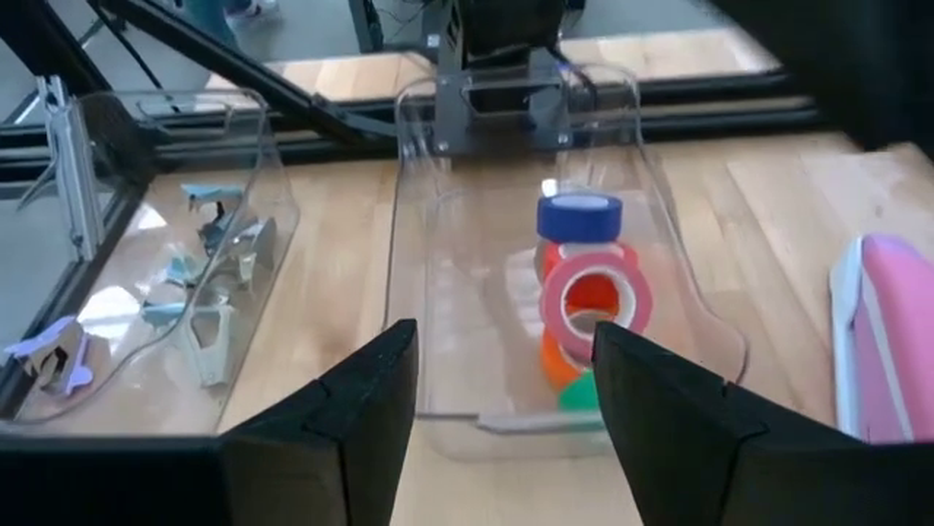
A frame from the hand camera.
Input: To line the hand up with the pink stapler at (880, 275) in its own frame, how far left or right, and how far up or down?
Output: Go 23.7 cm to the right and 5.0 cm down.
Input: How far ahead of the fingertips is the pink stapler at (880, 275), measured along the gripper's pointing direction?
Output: 16.3 cm along the approach axis.
